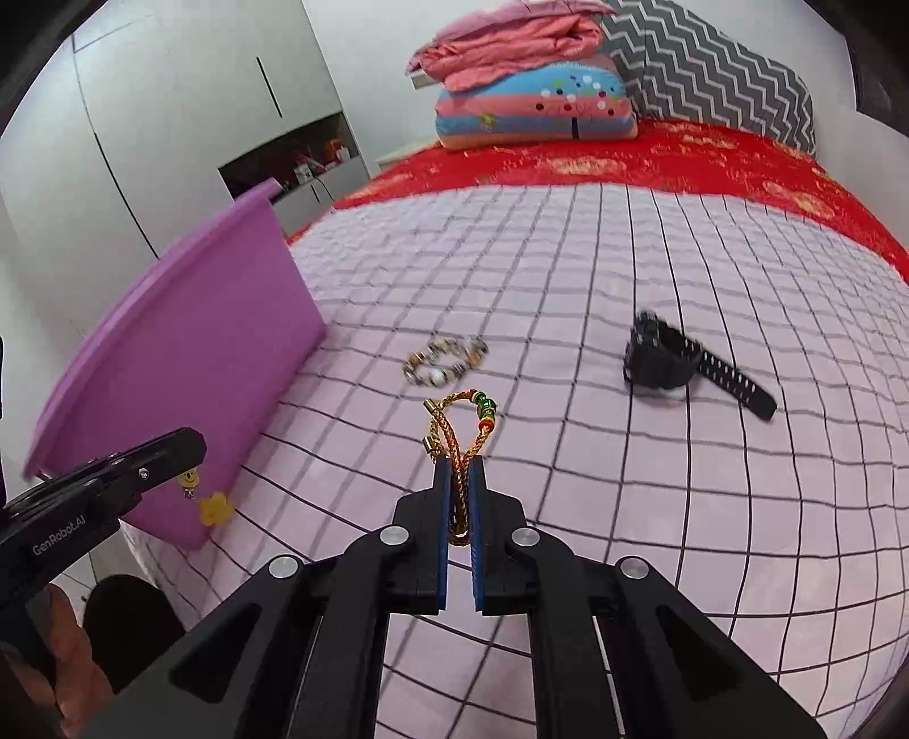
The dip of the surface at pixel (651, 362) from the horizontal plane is 75 deg.
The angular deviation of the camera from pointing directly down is 46 deg.
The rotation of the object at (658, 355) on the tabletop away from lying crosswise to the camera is 21 deg.
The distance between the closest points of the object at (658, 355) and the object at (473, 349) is 12.2 centimeters.
